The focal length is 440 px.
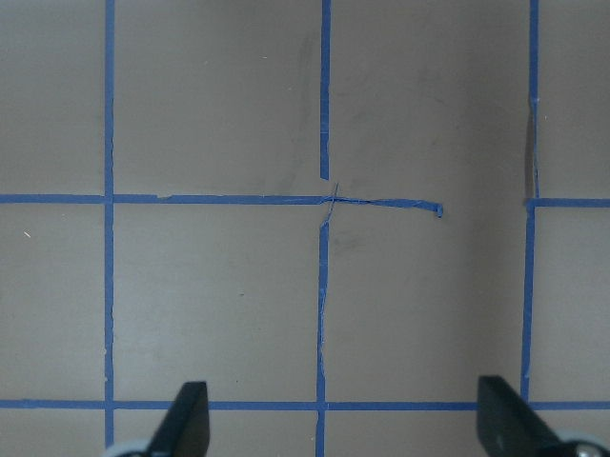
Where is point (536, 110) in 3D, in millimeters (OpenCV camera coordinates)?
(263, -136, 505)

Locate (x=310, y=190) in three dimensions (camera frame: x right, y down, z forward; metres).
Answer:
(0.005, -0.045, 0.505)

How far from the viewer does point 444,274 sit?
51.2 cm

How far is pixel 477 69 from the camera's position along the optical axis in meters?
0.502

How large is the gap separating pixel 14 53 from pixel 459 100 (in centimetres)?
50.5

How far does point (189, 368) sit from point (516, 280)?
1.288 ft

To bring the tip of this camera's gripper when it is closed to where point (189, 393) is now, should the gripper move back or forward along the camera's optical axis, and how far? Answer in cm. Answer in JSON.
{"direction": "back", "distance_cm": 2.5}

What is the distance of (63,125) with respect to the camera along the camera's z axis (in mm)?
498

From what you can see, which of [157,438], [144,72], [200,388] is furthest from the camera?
[144,72]

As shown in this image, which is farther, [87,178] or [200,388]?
[87,178]

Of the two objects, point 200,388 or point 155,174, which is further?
point 155,174

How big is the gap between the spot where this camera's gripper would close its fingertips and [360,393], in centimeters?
38.4

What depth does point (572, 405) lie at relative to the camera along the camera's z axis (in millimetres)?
520

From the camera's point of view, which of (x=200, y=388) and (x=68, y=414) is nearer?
(x=200, y=388)

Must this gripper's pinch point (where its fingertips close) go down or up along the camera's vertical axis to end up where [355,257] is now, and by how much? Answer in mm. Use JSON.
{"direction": "up", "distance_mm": 26}

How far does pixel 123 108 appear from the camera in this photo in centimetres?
49.8

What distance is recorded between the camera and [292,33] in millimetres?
497

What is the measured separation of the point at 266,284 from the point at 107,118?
0.260 meters

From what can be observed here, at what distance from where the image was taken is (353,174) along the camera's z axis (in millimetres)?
505

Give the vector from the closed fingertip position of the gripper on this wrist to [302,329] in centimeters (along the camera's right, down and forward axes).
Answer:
(-1.6, 5.8, 35.2)

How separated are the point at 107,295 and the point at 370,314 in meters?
0.303

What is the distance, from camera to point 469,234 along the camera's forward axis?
51.0cm

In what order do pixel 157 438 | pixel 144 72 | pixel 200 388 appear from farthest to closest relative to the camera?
1. pixel 144 72
2. pixel 200 388
3. pixel 157 438

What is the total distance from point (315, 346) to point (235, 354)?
0.092 metres

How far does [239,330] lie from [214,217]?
13.4 centimetres

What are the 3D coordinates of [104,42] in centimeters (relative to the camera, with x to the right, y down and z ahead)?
(-22.6, -21.1, 49.5)

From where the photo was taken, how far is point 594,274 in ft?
1.685
